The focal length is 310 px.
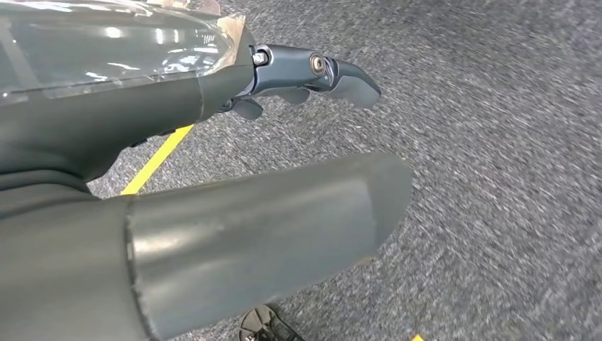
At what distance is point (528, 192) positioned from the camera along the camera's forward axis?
535 millimetres

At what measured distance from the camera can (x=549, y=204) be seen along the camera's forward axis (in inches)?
20.57

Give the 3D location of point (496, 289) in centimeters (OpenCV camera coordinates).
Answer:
(33.4, 19.9, 51.9)

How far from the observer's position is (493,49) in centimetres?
60.3

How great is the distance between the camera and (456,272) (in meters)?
0.542

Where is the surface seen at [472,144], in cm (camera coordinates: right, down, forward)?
(32.4, -5.5, 57.8)

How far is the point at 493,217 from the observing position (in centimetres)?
54.3

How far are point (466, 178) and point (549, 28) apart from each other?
333 mm

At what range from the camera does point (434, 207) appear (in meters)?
0.574

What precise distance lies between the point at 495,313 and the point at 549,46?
1.651 feet

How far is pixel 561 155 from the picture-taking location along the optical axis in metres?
0.532

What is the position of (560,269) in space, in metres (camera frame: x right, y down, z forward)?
(0.427, 0.159, 0.499)

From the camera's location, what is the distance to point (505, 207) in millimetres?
541

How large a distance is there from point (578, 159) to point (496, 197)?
0.480ft

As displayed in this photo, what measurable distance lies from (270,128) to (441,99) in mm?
369

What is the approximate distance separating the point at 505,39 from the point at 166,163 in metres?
0.805

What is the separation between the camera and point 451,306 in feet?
1.747

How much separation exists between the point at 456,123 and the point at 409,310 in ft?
1.199
